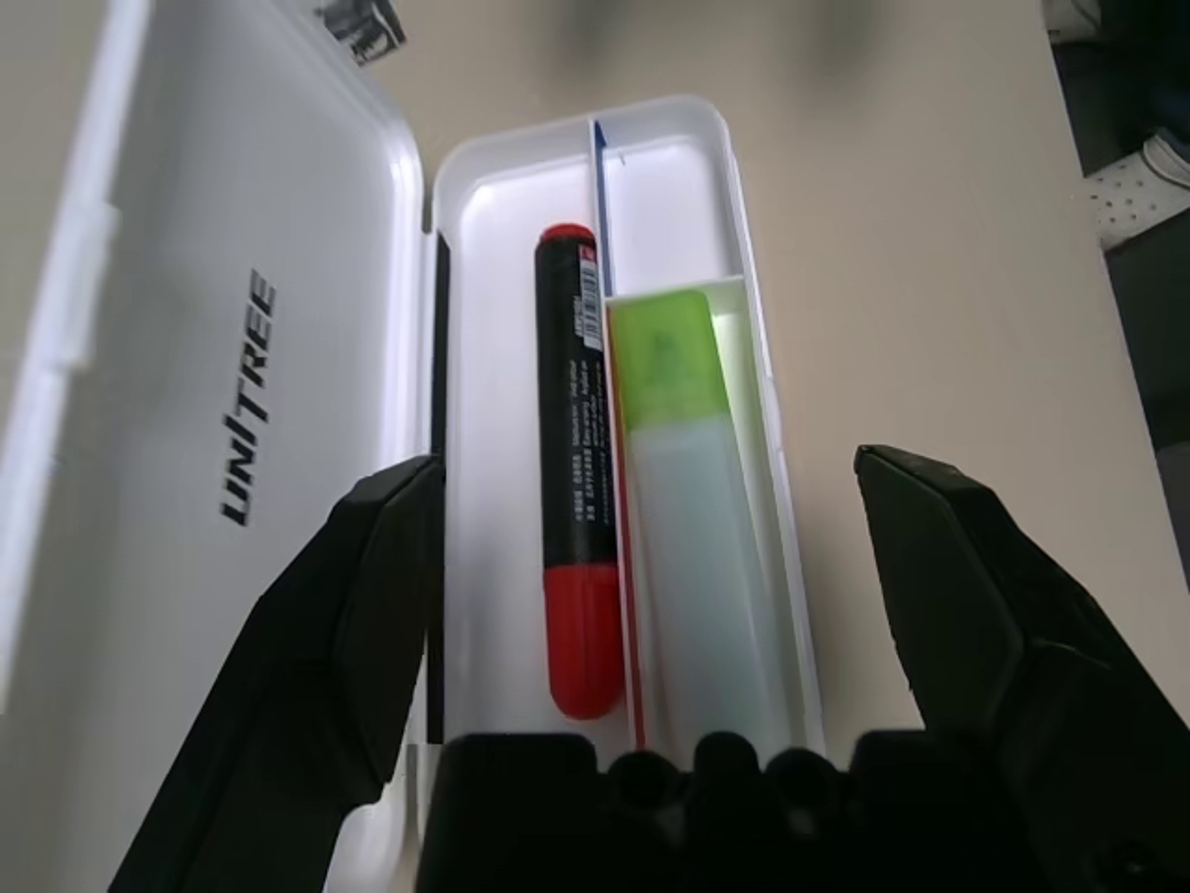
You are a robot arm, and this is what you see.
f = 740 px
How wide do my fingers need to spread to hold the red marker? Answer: Roughly 0.016 m.
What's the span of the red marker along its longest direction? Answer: Roughly 0.124 m.
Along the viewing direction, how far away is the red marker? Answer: Roughly 0.170 m.
